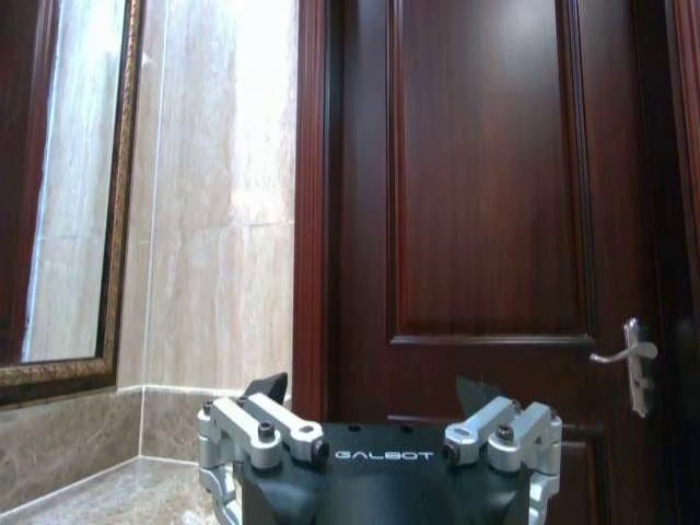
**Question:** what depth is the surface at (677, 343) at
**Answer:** It's roughly 688 millimetres from the lens.

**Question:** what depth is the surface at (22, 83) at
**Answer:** It's roughly 642 millimetres from the lens.

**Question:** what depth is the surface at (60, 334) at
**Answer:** It's roughly 702 millimetres from the lens.

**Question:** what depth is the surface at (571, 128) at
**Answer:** It's roughly 818 millimetres from the lens.

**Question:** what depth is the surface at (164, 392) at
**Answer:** It's roughly 846 millimetres from the lens.

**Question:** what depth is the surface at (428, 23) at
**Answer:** It's roughly 921 millimetres from the lens.

